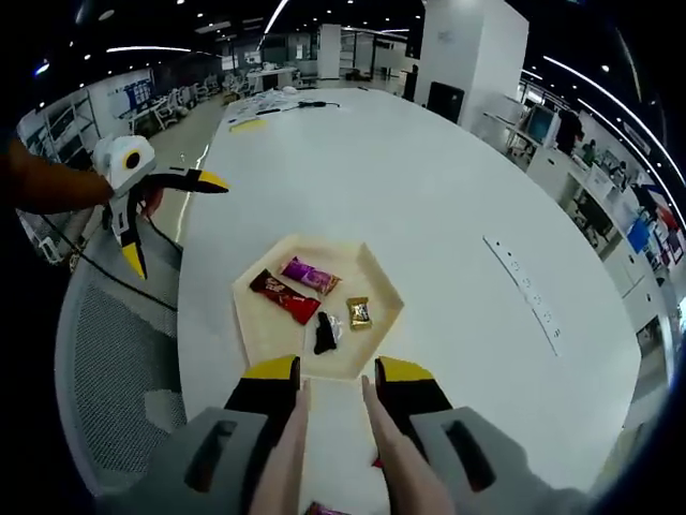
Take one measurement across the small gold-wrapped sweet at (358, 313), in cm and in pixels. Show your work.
Actual size ≈ 4.3 cm
Opposite edges: (356, 297), (361, 329)
Size in pixels = sqrt((361 - 356)^2 + (329 - 297)^2) = 32 px
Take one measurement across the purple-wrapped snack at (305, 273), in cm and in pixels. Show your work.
Actual size ≈ 7.4 cm
Opposite edges: (287, 264), (333, 288)
Size in pixels = sqrt((333 - 287)^2 + (288 - 264)^2) = 52 px
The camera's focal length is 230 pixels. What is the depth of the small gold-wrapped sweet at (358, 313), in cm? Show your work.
Depth = focal length * actual size / size in pixels = 230 * 4.3 / 32 = 30.9 cm
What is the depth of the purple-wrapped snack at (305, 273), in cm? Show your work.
Depth = focal length * actual size / size in pixels = 230 * 7.4 / 52 = 32.7 cm
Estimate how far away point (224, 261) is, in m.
0.342
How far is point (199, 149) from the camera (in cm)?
257.8
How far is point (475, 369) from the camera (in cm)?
24.3
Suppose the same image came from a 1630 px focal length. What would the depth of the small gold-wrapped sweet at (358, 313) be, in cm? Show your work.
Depth = focal length * actual size / size in pixels = 1630 * 4.3 / 32 = 219.0 cm
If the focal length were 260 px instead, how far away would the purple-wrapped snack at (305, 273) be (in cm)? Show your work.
Depth = focal length * actual size / size in pixels = 260 * 7.4 / 52 = 37.0 cm
